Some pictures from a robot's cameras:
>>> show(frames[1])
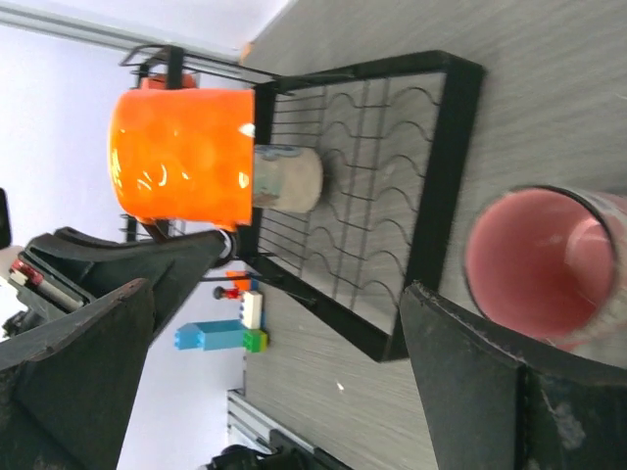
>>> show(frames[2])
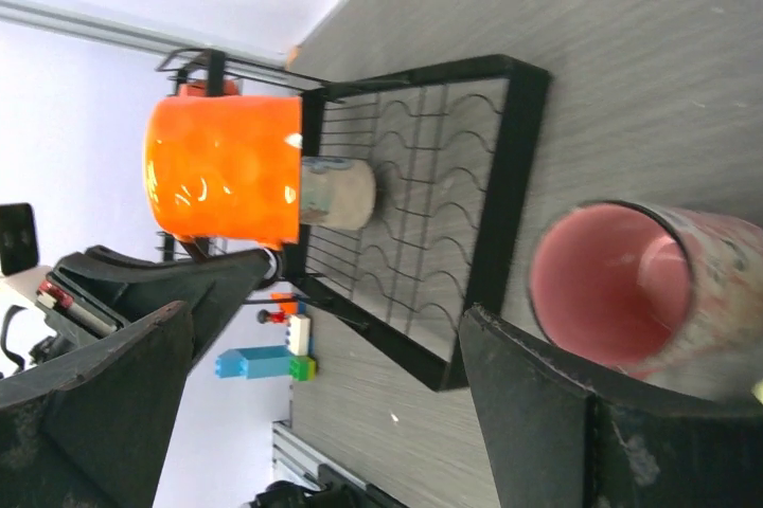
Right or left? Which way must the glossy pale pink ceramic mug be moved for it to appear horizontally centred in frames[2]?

Left

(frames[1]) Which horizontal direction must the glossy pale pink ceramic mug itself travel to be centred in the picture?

Left

